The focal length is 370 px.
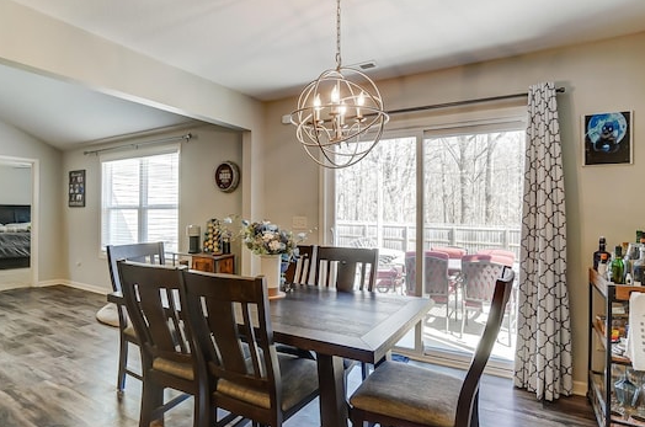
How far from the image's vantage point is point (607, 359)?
78.9 inches

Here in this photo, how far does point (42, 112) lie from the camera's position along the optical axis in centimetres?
525

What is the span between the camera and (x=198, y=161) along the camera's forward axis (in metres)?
4.79

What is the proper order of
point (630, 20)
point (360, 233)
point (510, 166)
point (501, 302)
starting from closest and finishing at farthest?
point (501, 302)
point (630, 20)
point (510, 166)
point (360, 233)

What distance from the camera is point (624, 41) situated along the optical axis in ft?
8.58

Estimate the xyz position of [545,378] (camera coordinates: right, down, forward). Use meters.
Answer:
(1.54, 1.14, 2.56)

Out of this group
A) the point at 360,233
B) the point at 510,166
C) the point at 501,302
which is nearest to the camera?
the point at 501,302

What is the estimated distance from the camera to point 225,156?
4.53 meters

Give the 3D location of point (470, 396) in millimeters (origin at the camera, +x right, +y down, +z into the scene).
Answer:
(579, 718, 1439)

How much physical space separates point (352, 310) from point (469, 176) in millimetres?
1802

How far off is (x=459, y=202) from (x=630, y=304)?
1.45 meters

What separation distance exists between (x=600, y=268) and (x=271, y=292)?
6.76 ft

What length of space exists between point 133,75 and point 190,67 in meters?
0.50

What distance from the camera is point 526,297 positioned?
2.73 meters

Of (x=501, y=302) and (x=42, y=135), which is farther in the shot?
(x=42, y=135)

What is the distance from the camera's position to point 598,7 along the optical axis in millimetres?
2293

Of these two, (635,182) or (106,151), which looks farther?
(106,151)

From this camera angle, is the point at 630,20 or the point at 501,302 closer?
the point at 501,302

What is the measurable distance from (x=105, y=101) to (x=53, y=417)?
11.6 feet

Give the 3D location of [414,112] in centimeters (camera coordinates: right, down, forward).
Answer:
(81, -88, 334)

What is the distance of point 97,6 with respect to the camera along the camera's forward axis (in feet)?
7.72

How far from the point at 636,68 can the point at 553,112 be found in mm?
566

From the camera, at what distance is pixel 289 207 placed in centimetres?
403
